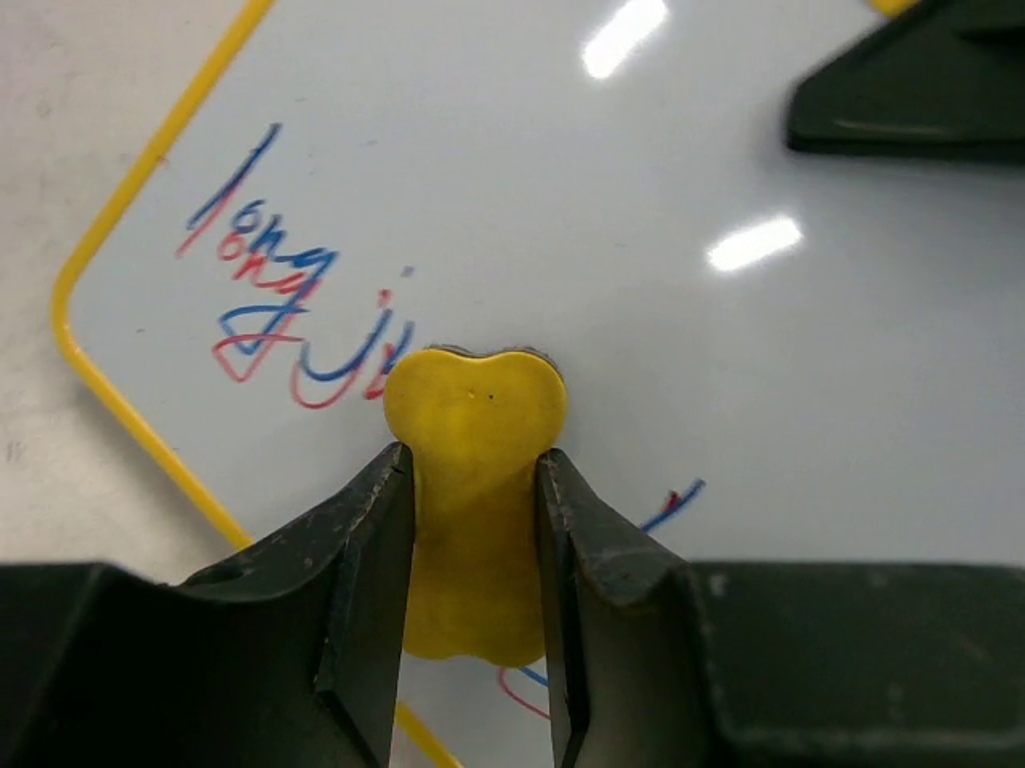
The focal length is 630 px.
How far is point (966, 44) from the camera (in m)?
0.123
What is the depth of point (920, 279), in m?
0.137
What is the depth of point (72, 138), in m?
0.252
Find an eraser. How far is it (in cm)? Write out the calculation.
Pixel: (473, 415)
Opposite edges: (451, 656), (479, 355)
Apparent size = √((479 - 451)² + (656 - 355)²) = 302 px
Actual size ≈ 6.7 cm
Distance = focal length · actual size / apparent size = 630 · 6.7 / 302 = 14.0 cm
